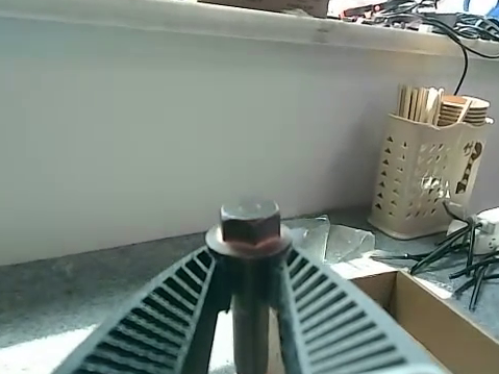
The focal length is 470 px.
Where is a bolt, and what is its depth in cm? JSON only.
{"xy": [250, 223], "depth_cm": 12.0}
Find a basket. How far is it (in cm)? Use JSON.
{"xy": [428, 163], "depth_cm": 60.4}
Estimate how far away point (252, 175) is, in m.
0.599
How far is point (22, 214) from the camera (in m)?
0.464
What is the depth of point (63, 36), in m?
0.431
